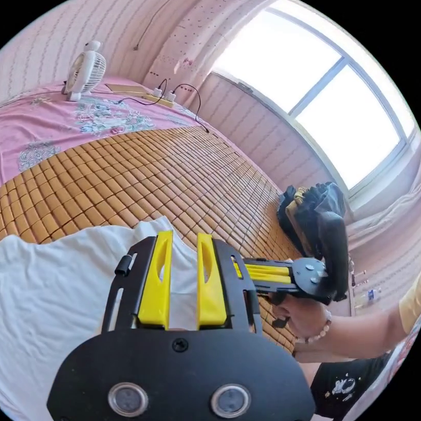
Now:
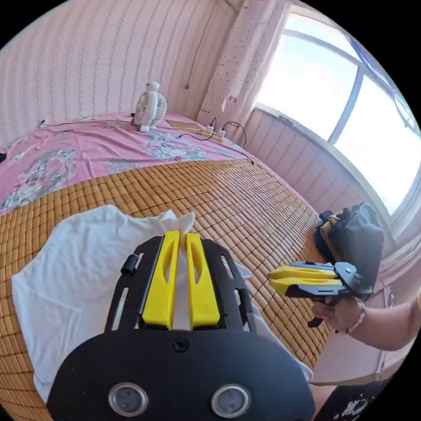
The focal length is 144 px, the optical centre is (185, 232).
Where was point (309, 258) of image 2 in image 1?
[276, 243]
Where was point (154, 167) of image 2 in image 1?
[81, 148]
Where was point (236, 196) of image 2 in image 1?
[191, 177]
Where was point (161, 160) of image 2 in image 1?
[92, 135]
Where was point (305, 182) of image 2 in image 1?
[261, 151]
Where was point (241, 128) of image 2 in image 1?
[196, 92]
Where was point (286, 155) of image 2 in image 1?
[242, 123]
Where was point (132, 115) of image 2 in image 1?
[65, 82]
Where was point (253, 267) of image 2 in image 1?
hidden
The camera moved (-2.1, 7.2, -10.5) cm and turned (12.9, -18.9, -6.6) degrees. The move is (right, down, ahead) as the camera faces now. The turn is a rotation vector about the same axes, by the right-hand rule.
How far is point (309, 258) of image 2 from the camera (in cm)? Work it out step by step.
In image 1: (276, 243)
Lens distortion: too large to triangulate
Depth ~ 41.1 cm
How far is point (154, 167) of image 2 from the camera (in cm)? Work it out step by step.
In image 1: (81, 148)
Lens distortion: too large to triangulate
Depth ~ 48.7 cm
